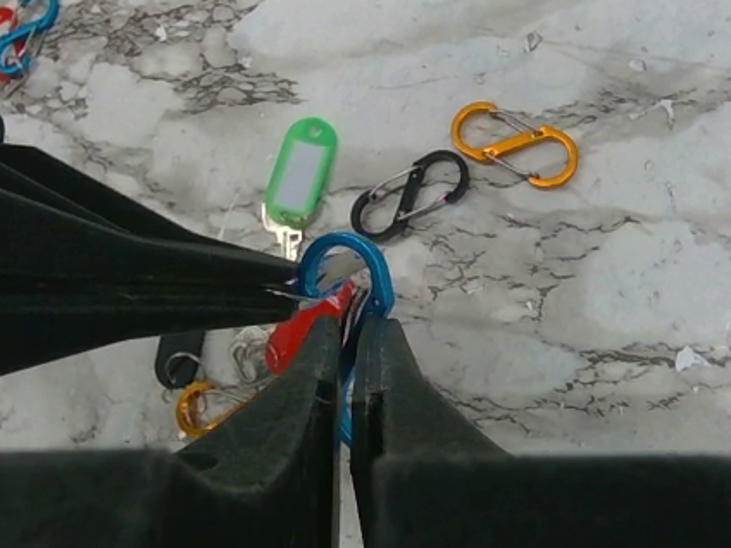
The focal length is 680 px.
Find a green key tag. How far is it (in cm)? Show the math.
Position in the image: (302, 168)
Endpoints: (278, 241), (320, 119)
Span in pixels = √((320 - 278)² + (241 - 119)²) = 129 px
Real span ≈ 5.6 cm
Distance = focal length · real span / span in pixels = 680 · 5.6 / 129 = 29.5 cm
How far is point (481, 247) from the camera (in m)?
0.261
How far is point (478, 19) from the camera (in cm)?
27.9
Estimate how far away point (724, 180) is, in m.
0.235
